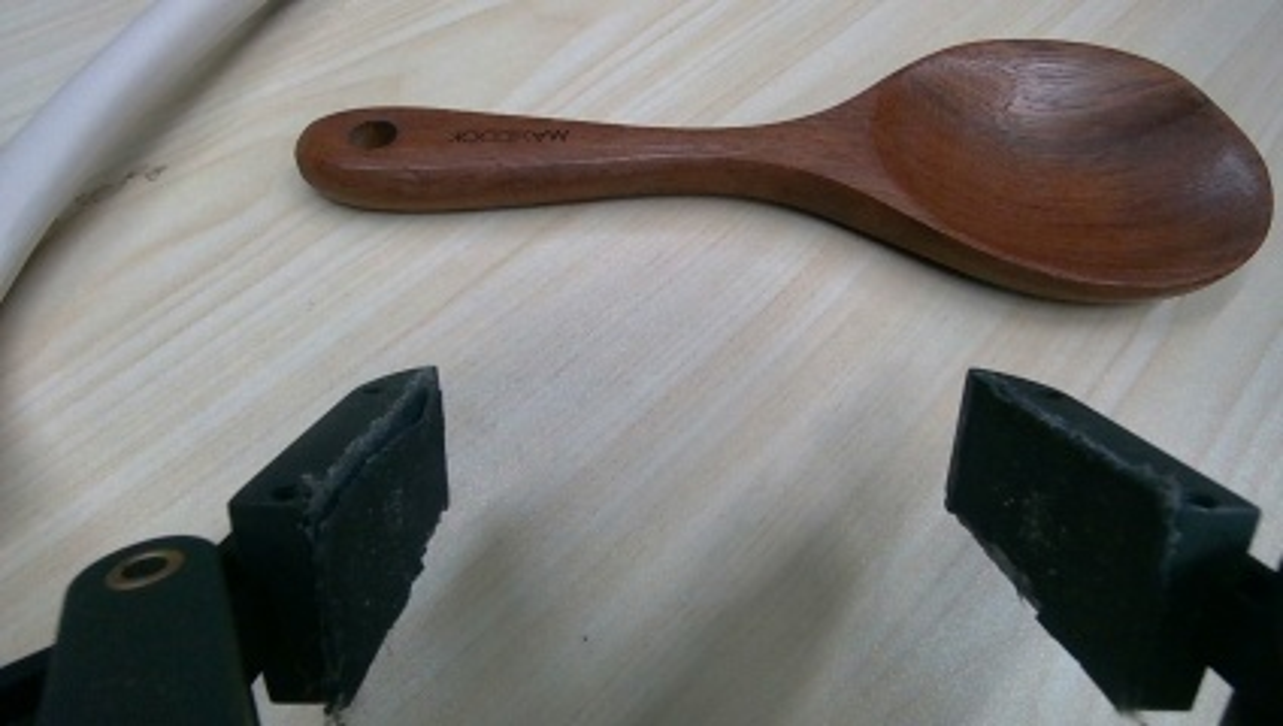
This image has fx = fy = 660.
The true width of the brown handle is 19 mm.
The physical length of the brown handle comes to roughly 101 mm.
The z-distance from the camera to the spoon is 160 mm.
